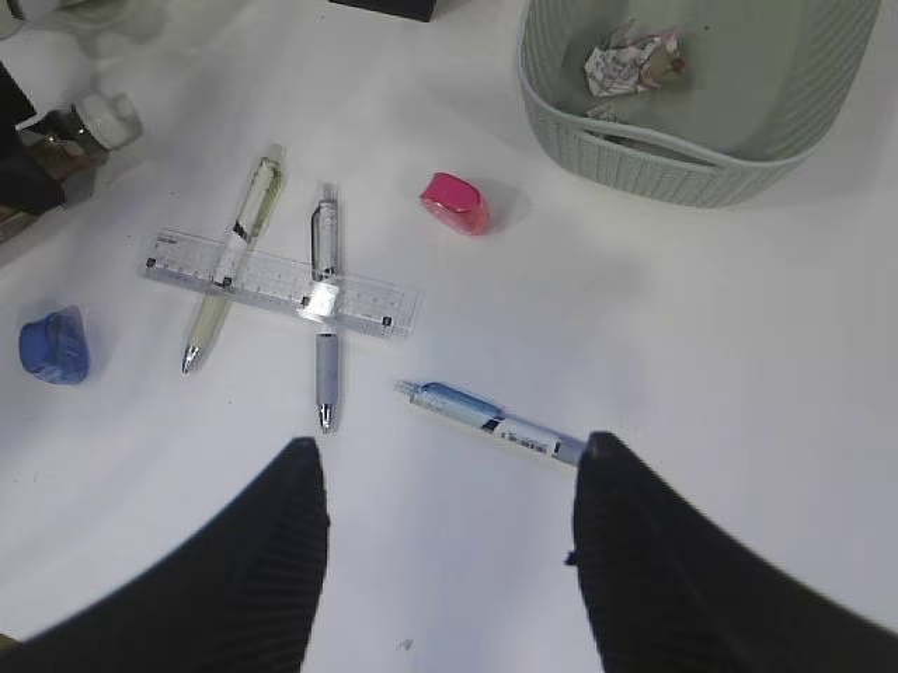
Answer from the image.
Reading the picture as a north-up map, is the blue-grey pen at (438, 398) further north than the pink sharpener at (456, 202)?
A: yes B: no
B: no
Which direction, left or right, would you tug the woven-look basket at (778, 56) to get it farther from the middle of the image?
A: right B: left
A: right
After a top-bottom mirror of this image, would the woven-look basket at (778, 56) sit in the left or right half?
A: right B: left
A: right
